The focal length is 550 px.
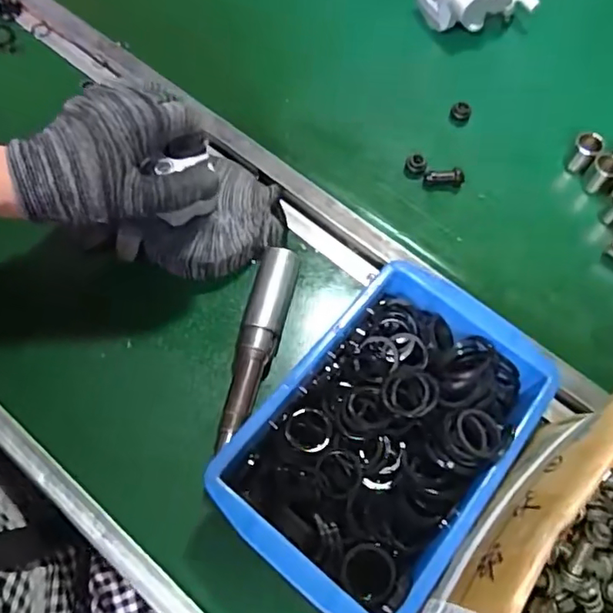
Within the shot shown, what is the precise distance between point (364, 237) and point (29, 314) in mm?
268

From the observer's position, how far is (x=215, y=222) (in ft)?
1.386

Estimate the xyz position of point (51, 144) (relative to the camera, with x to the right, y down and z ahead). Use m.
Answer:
(-0.159, -0.101, 0.339)

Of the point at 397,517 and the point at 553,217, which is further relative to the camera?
the point at 553,217

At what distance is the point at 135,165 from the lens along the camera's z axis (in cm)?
33.9

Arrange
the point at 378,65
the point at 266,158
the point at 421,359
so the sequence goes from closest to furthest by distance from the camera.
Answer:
the point at 421,359, the point at 266,158, the point at 378,65

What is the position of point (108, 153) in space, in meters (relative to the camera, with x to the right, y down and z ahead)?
(-0.119, -0.092, 0.328)

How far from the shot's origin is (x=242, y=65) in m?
1.002

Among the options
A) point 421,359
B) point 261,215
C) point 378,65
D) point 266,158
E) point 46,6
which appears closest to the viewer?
point 421,359

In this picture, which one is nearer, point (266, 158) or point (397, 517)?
point (397, 517)

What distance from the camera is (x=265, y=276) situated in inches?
16.04

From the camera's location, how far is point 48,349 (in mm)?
402

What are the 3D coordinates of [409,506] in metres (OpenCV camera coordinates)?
(0.063, 0.122, 0.333)

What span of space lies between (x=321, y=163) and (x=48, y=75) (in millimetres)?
285

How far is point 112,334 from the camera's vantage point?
41.1 cm

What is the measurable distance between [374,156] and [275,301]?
0.176 m

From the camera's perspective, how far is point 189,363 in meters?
0.402

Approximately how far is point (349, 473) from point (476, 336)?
0.126 metres

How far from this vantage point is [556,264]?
0.456 m

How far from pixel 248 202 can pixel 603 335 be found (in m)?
0.293

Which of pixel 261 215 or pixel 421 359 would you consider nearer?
pixel 421 359

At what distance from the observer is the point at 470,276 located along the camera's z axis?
0.441m

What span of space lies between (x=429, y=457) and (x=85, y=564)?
300mm
